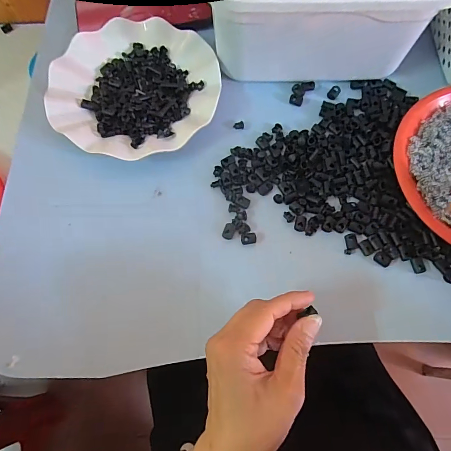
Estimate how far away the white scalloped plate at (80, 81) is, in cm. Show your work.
Edges: (46, 89), (221, 89)
True span ≈ 19.6 cm
Span in pixels = 221 - 46 = 175 px
Focal length ≈ 350 px
Depth = focal length * true span / span in pixels = 350 * 19.6 / 175 = 39.2 cm
